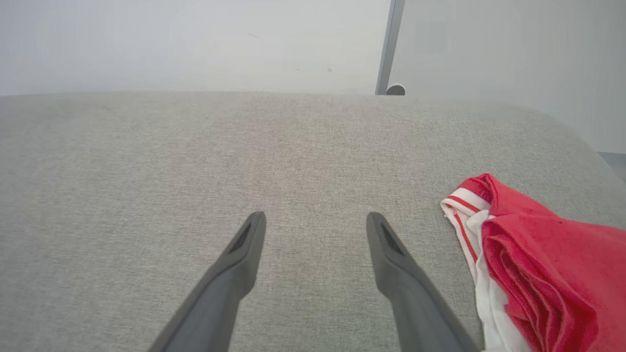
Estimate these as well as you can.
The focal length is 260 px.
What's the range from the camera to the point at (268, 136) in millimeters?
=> Approx. 280 mm
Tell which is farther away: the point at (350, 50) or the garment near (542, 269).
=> The point at (350, 50)
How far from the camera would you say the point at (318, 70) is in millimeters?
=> Approx. 531 mm
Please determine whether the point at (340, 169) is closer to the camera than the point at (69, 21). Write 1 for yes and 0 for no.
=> 1
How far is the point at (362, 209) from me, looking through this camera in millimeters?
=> Approx. 216 mm
